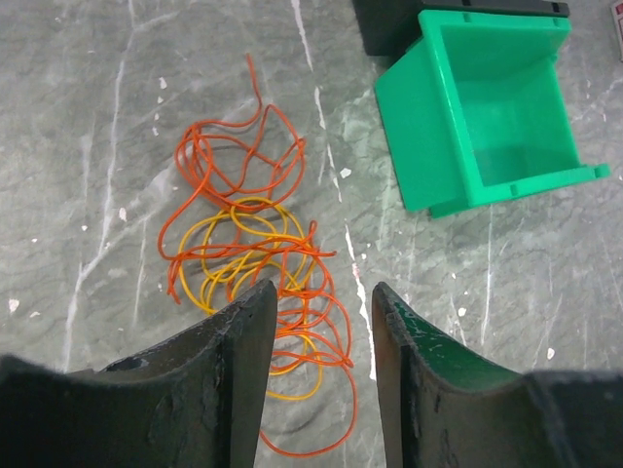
Find the left/right offset of the adjoining green bin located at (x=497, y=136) relative to the tips of the gripper. Tell me briefly.
Answer: 14.3 centimetres to the right, approximately.
How much approach distance remains between the fingertips and the adjoining green bin? Tell me briefly.
Answer: Still 22.3 centimetres.
